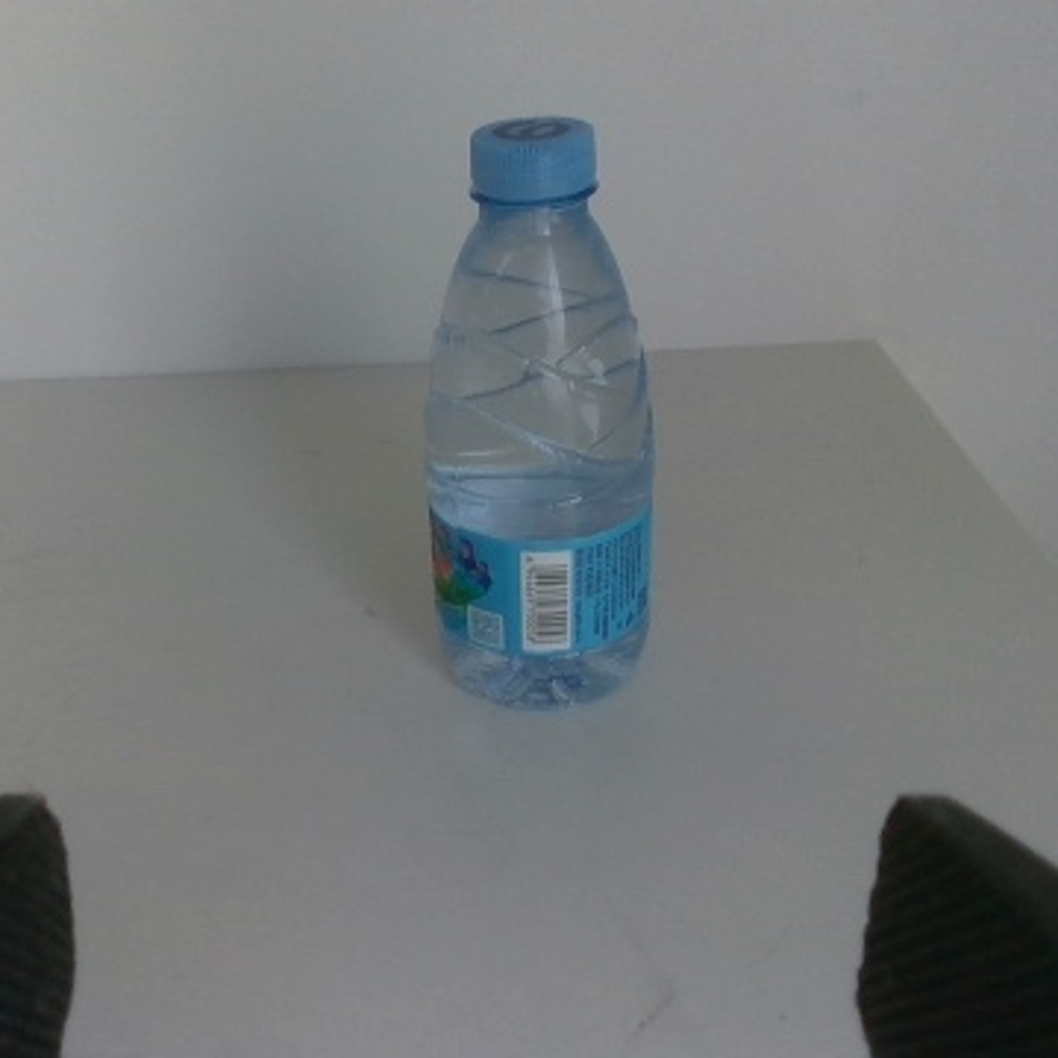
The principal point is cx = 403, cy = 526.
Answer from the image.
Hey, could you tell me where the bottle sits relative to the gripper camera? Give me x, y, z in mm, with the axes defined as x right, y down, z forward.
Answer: (36, -30, 353)
